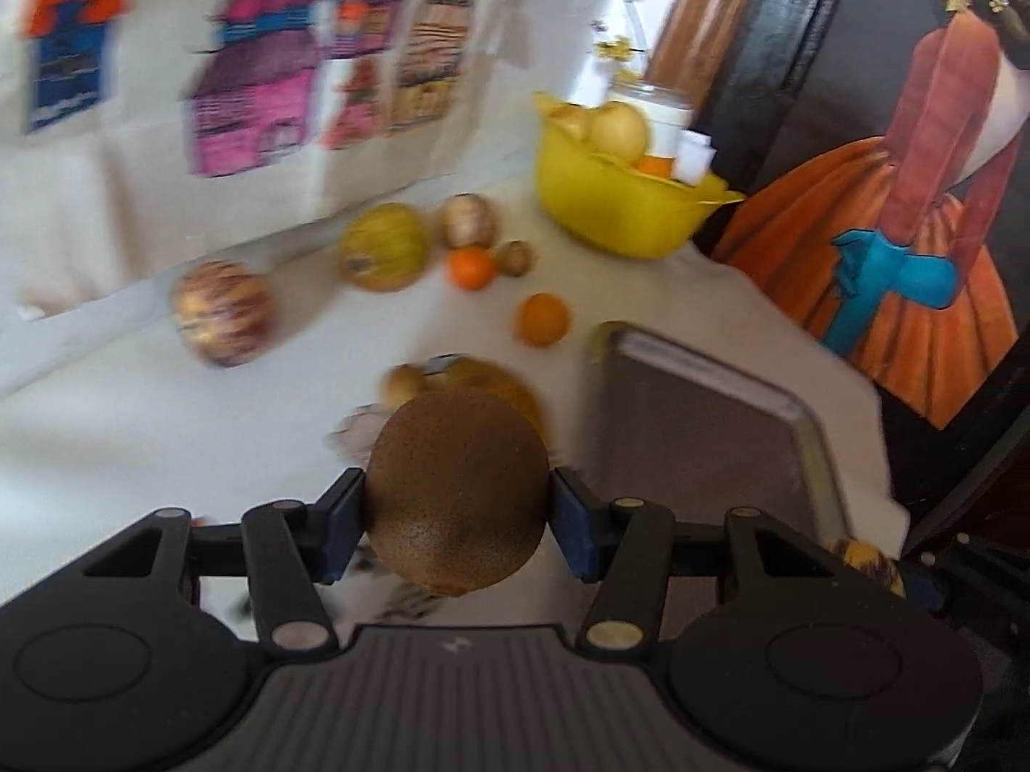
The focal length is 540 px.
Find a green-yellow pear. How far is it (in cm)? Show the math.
Pixel: (384, 248)
Edges: (385, 203), (385, 292)
Apparent size = 292 - 203 = 89 px
True size ≈ 5.5 cm
Distance = focal length · true size / apparent size = 540 · 5.5 / 89 = 33.4 cm
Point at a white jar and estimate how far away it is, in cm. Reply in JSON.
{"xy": [659, 110], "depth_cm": 41.2}
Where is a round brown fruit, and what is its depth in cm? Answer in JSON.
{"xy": [456, 493], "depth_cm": 12.6}
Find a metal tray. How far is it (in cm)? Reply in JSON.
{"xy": [706, 428], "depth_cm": 33.4}
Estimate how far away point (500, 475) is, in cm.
13.0
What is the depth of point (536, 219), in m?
0.502
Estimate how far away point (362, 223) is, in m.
0.309
